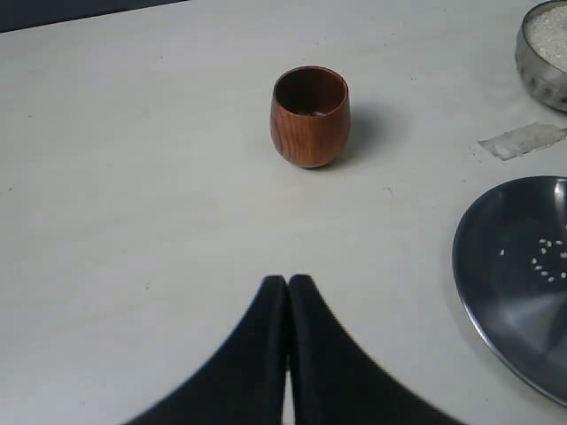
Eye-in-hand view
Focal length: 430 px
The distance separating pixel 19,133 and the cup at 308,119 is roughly 12.3 inches.
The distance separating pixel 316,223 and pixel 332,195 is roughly 1.4 inches.
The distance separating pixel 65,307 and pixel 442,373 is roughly 11.6 inches.
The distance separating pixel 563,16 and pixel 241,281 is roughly 17.7 inches.
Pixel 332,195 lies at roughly 16.2 inches from the camera.
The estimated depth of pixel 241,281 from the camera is 14.3 inches.
